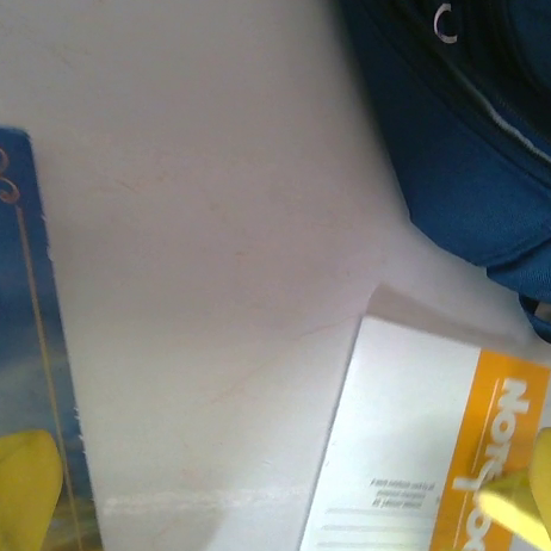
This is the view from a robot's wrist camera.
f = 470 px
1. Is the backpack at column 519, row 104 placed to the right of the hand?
Yes
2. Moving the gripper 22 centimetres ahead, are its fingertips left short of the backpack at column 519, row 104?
No
